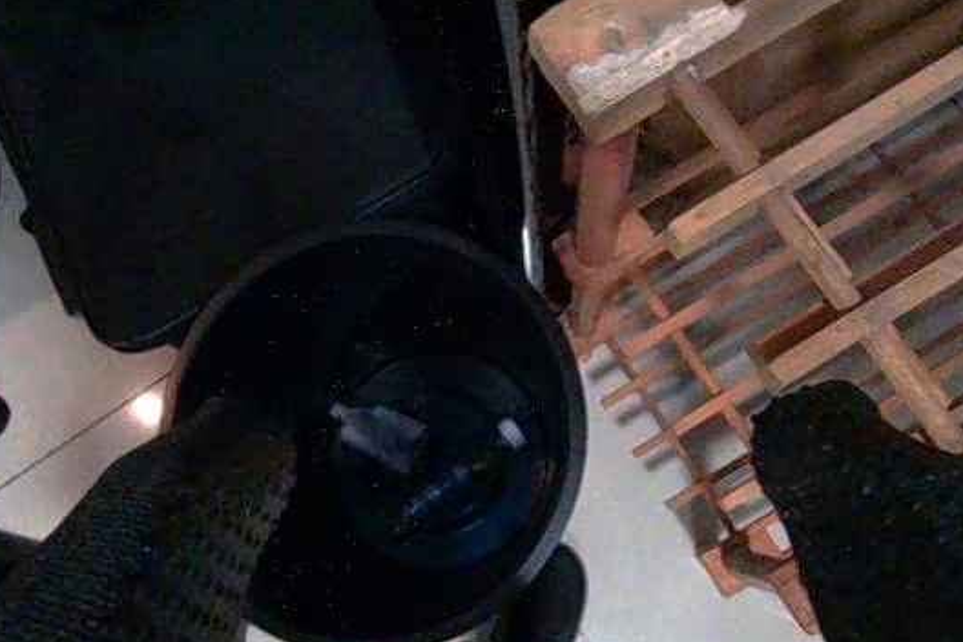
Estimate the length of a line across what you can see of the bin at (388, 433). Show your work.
True span ≈ 22.9 cm
Endpoints: (304, 237), (472, 627)
Apparent span = √((472 - 304)² + (627 - 237)²) = 425 px
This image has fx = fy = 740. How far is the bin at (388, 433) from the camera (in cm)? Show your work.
Depth = focal length × true span / apparent span = 740 × 22.9 / 425 = 39.9 cm
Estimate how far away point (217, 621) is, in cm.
7.8
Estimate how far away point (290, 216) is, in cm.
43.2
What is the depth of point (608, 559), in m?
0.627
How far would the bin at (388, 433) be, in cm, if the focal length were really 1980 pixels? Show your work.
Depth = focal length × true span / apparent span = 1980 × 22.9 / 425 = 106.7 cm
